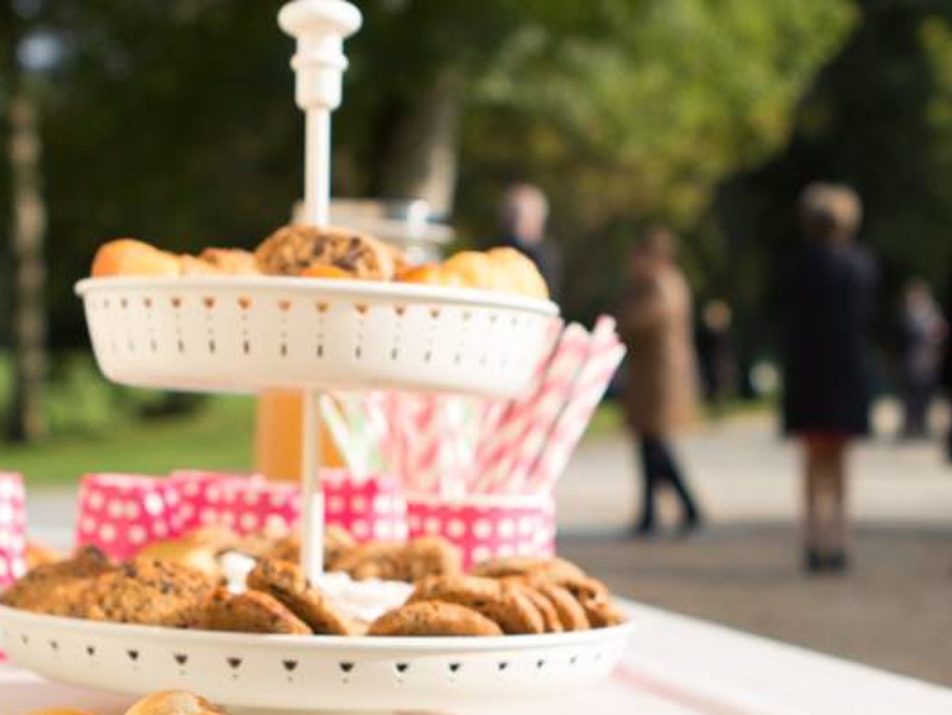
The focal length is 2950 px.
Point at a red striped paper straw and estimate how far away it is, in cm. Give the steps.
Pixel: (578, 407)
Endpoints: (537, 490), (612, 321)
Size in the image = sqrt((612 - 537)^2 + (490 - 321)^2) = 185 px
Physical size: about 9.2 cm
Depth = focal length * physical size / size in the image = 2950 * 9.2 / 185 = 146.7 cm
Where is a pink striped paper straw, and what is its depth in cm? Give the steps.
Pixel: (535, 411)
Endpoints: (490, 488), (583, 330)
Size in the image = sqrt((583 - 490)^2 + (488 - 330)^2) = 183 px
Physical size: about 9.2 cm
Depth = focal length * physical size / size in the image = 2950 * 9.2 / 183 = 148.3 cm
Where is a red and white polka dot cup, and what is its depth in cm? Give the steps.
Pixel: (488, 524)
Endpoints: (409, 517), (556, 530)
Size in the image = sqrt((556 - 409)^2 + (530 - 517)^2) = 148 px
Physical size: about 7.0 cm
Depth = focal length * physical size / size in the image = 2950 * 7.0 / 148 = 139.5 cm
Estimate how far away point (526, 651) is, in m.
1.114
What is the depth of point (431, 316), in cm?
117.6
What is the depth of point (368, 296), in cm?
116.4
